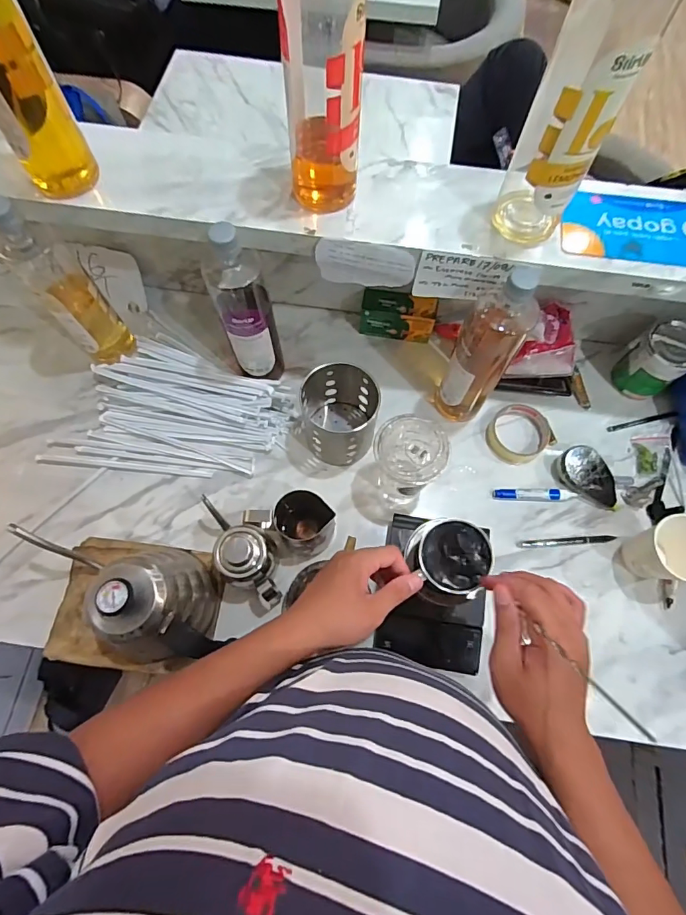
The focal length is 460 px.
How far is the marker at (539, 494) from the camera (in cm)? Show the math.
Edges: (491, 495), (577, 495)
True size across the view ≈ 12.2 cm
Size in pixels = 577 − 491 = 86 px
Depth = focal length × true size ÷ size in pixels = 460 × 12.2 ÷ 86 = 65.3 cm
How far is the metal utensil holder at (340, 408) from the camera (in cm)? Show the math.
Edges: (340, 363), (340, 467)
True size across the view ≈ 14.4 cm
Size in pixels = 467 − 363 = 104 px
Depth = focal length × true size ÷ size in pixels = 460 × 14.4 ÷ 104 = 63.7 cm
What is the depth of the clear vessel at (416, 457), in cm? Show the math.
Edges: (408, 414), (408, 512)
True size across the view ≈ 12.7 cm
Size in pixels = 512 − 414 = 98 px
Depth = focal length × true size ÷ size in pixels = 460 × 12.7 ÷ 98 = 59.6 cm
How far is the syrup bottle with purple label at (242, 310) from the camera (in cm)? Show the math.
Edges: (213, 224), (275, 379)
True size across the view ≈ 21.6 cm
Size in pixels = √((275 − 213)² + (379 − 224)²) = 167 px
Depth = focal length × true size ÷ size in pixels = 460 × 21.6 ÷ 167 = 59.5 cm
